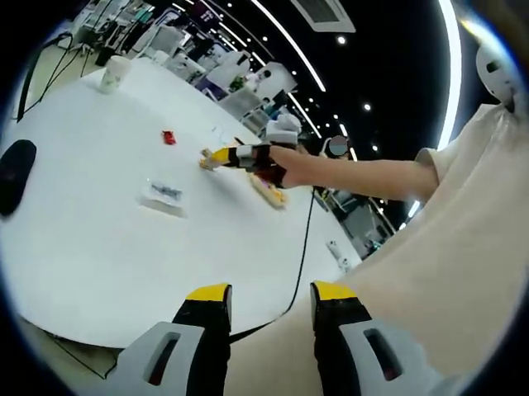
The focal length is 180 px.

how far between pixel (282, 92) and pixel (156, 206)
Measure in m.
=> around 4.12 m
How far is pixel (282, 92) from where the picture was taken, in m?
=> around 3.44 m
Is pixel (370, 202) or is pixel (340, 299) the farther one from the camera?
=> pixel (370, 202)
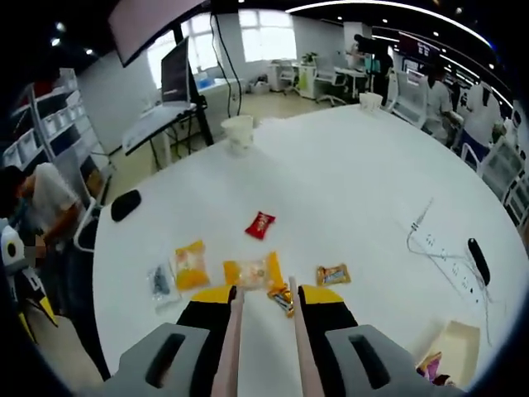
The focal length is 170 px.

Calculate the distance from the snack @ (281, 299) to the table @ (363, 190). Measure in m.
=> around 0.24 m
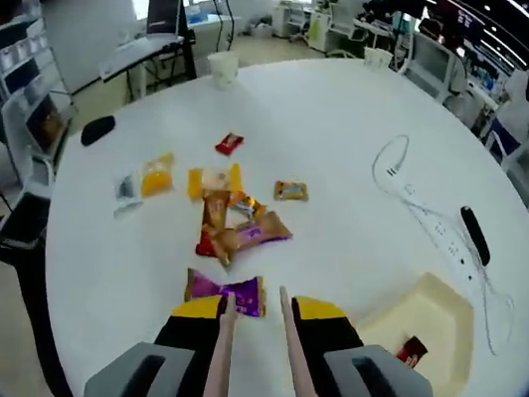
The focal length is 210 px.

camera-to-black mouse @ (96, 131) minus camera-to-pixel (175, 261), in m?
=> around 0.13 m
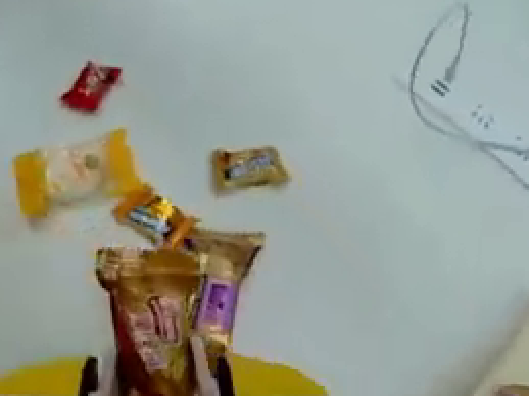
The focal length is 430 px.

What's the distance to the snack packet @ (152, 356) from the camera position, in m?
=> around 0.12 m
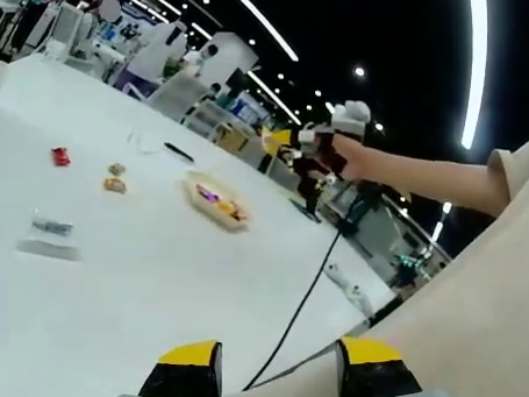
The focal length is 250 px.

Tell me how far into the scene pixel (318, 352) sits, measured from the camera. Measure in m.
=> around 0.38 m
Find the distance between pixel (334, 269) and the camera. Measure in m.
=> around 0.82 m
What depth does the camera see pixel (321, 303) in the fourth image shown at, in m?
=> around 0.22 m
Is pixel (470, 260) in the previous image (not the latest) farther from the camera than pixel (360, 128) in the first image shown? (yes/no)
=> no
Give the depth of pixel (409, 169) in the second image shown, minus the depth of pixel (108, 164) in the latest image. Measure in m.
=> -0.08 m
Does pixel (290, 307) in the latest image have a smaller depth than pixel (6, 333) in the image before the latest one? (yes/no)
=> no
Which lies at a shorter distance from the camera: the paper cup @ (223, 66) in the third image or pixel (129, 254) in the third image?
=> pixel (129, 254) in the third image
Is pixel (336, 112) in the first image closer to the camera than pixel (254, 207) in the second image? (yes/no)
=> no
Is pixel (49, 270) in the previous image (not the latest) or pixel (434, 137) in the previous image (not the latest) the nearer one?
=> pixel (49, 270) in the previous image (not the latest)
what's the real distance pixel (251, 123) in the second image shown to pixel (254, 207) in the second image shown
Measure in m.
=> around 0.20 m
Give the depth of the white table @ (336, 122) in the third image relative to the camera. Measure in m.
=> around 0.38 m
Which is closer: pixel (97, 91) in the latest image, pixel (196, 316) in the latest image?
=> pixel (196, 316) in the latest image
